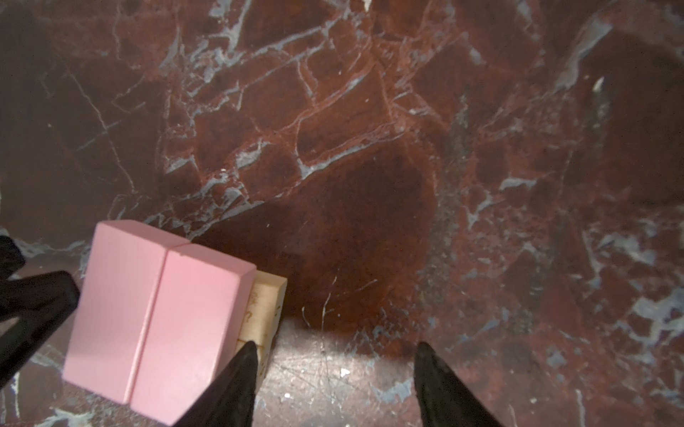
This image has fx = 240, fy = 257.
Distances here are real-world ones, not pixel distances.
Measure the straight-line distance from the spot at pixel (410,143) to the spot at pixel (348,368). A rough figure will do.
10 centimetres
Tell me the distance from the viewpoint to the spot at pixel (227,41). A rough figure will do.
11 centimetres
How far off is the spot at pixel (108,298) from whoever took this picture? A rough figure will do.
9 centimetres
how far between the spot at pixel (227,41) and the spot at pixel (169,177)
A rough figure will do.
7 centimetres
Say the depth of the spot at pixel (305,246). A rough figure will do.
11 centimetres
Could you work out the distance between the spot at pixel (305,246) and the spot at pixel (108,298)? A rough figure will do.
8 centimetres
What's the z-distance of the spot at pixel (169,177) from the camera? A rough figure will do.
12 centimetres
